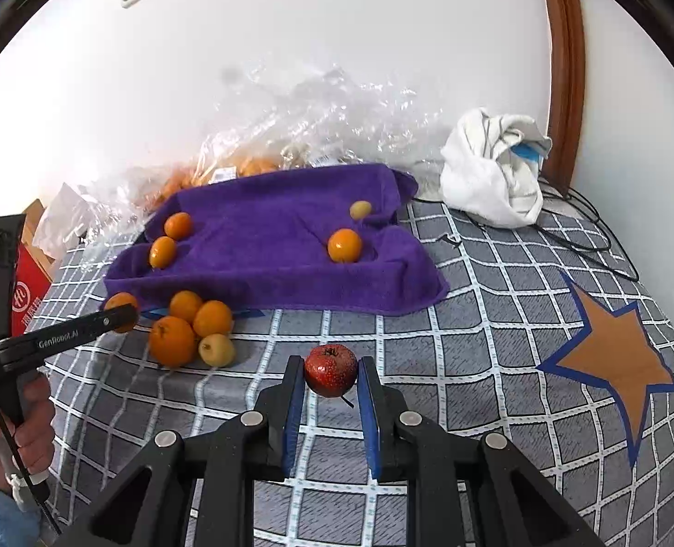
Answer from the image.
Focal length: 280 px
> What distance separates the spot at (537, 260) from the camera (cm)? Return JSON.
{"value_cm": 24}
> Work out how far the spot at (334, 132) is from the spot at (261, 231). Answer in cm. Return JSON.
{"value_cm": 22}
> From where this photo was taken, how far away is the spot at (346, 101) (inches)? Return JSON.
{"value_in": 16}
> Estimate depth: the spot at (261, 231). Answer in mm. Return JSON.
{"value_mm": 326}
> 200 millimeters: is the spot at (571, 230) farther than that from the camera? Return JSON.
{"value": true}
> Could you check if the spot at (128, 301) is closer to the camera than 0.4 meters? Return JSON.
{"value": true}
